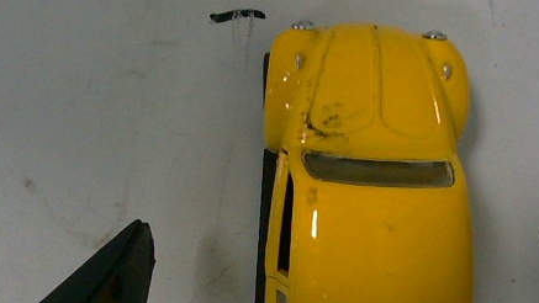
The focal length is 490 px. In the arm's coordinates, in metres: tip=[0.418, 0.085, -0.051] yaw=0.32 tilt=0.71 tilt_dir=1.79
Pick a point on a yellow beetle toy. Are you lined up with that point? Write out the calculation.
Yellow beetle toy: at (371, 232)
Where the gripper would land, going straight down: (328, 224)
Gap right in the picture ≈ 0.007 m
Gap up in the picture ≈ -0.001 m
Picture right, in the arm's axes = (cos(yaw), sin(yaw)) = (cos(0.32), sin(0.32)) = (0.949, 0.315)
Picture up, in the arm's axes = (-sin(yaw), cos(yaw)) = (-0.315, 0.949)
Move = gap right × picture right + gap up × picture up = 0.007 × (0.949, 0.315) + (-0.001) × (-0.315, 0.949) = (0.007, 0.001) m
Target = tip + move = (0.418, 0.085) + (0.007, 0.001) = (0.425, 0.086) m
Distance to move = √(0.007² + 0.001²) = 0.007 m
Lined up (within 0.02 m)? 0.007 < 0.02, so yes
